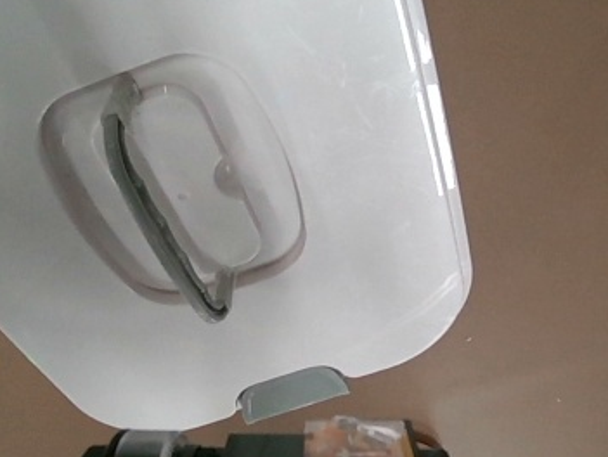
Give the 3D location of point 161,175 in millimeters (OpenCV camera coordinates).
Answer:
(-61, -23, 292)

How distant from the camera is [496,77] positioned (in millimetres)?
451

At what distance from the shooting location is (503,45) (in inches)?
17.21

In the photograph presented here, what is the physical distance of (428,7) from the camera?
417 millimetres

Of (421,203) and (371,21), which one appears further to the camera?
(421,203)

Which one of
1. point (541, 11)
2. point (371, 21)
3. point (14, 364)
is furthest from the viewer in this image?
point (14, 364)

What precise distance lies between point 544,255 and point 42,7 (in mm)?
450

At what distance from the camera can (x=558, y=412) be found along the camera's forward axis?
0.715m

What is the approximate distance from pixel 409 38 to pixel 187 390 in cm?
23.0

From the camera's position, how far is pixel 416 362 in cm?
63.1

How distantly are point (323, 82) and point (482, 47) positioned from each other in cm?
20.4

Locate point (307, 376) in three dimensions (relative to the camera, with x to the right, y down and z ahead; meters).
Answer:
(0.002, 0.086, 0.387)

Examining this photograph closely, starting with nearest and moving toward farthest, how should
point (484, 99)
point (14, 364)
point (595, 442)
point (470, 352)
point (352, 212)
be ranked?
point (352, 212) → point (484, 99) → point (14, 364) → point (470, 352) → point (595, 442)

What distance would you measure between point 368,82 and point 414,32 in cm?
2.7

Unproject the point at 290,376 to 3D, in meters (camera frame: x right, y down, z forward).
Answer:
(-0.008, 0.086, 0.386)

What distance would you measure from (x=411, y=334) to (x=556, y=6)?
22.9 cm

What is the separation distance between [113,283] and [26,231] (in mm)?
48

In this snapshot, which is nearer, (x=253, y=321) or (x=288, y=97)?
(x=288, y=97)

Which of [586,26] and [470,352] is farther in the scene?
[470,352]

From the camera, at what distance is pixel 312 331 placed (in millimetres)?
367

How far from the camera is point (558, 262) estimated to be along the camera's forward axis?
57.0cm

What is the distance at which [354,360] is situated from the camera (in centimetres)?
38.5

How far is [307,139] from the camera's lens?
0.290 metres
